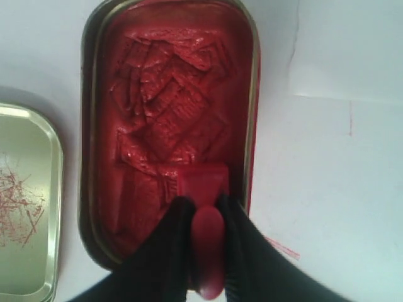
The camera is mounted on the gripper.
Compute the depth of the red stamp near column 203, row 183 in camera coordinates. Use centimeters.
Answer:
11.6 cm
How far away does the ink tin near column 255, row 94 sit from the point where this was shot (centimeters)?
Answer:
16.0 cm
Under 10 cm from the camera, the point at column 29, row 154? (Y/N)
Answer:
N
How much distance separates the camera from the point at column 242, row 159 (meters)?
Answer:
0.165 m
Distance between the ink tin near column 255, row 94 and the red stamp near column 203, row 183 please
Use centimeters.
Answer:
6.5 cm
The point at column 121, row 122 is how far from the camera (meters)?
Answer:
0.162 m
